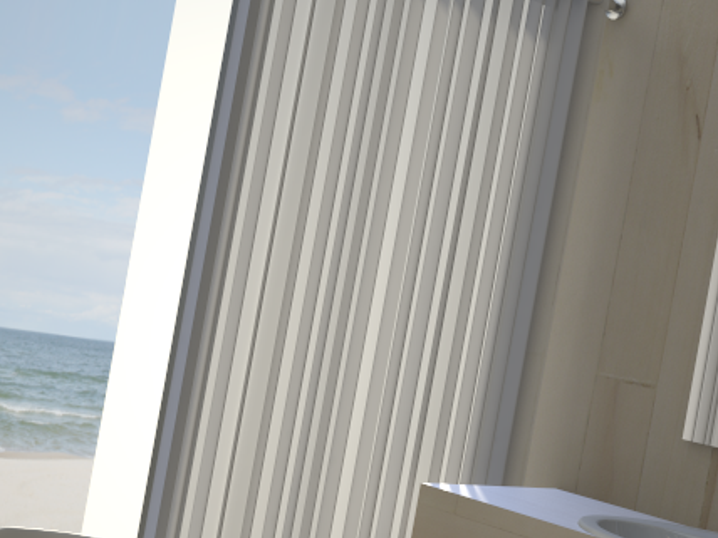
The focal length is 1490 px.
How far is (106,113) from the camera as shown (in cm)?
1361

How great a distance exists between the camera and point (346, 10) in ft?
10.9

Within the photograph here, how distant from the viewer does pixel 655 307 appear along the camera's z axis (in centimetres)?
377

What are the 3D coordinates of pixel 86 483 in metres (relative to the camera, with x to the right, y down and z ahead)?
(-2.54, 2.00, 13.77)

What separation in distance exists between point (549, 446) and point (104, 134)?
1022 cm

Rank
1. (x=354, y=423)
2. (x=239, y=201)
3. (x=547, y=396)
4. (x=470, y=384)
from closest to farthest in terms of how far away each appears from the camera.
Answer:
(x=239, y=201) < (x=354, y=423) < (x=470, y=384) < (x=547, y=396)

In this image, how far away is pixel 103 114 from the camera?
13592 mm

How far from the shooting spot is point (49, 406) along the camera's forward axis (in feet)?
44.5

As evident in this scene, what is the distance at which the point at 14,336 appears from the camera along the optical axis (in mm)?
13392

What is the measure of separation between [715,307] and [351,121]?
40.0 inches

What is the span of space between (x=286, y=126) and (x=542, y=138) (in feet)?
2.84

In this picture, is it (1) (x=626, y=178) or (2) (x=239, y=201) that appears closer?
(2) (x=239, y=201)

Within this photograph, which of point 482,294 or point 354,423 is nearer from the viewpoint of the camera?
point 354,423

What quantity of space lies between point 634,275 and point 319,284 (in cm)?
95

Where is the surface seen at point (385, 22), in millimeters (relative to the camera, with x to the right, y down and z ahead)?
(59, -564, 3396)

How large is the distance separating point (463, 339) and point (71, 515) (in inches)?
421

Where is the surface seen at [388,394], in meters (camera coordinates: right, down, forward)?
(0.07, 0.30, 3.52)

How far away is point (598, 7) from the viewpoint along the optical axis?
390 cm

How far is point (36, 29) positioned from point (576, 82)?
33.3ft

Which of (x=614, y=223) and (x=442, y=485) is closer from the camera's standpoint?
(x=442, y=485)

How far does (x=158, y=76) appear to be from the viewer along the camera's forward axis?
13.8 meters

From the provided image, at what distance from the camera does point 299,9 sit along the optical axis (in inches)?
126

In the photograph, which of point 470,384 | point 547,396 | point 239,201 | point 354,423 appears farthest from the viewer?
point 547,396
